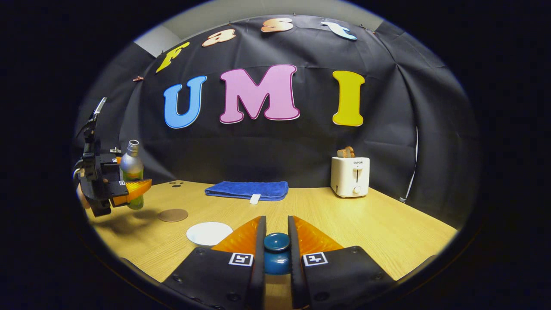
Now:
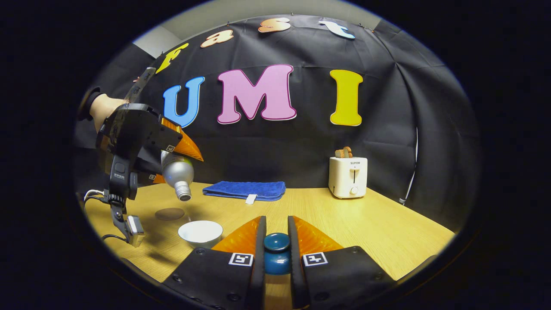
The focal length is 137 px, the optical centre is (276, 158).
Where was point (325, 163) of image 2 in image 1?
[327, 163]
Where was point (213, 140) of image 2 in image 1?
[215, 140]
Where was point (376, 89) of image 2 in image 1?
[378, 90]
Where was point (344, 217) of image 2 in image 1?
[349, 215]
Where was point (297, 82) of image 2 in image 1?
[300, 82]
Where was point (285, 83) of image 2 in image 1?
[288, 83]
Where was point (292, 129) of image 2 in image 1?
[295, 129]
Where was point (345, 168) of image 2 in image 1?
[348, 168]
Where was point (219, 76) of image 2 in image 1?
[222, 76]
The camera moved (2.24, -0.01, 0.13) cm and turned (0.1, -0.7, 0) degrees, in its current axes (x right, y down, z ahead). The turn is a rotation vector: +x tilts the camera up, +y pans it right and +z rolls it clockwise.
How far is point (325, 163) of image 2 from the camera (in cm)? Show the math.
In image 1: (327, 163)
Lens distortion: small
Without the rotation = (327, 163) rotated by (-0.1, 0.7, 0) degrees = (329, 163)
Shift in x = 329 - 325 = 4 px, too small to triangulate
Estimated depth ≈ 64.9 cm
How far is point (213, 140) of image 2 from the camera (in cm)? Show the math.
In image 1: (215, 140)
Lens distortion: small
Without the rotation = (215, 140) rotated by (-0.1, 0.7, 0) degrees = (217, 140)
Shift in x = 217 - 213 = 4 px, too small to triangulate
Estimated depth ≈ 67.9 cm
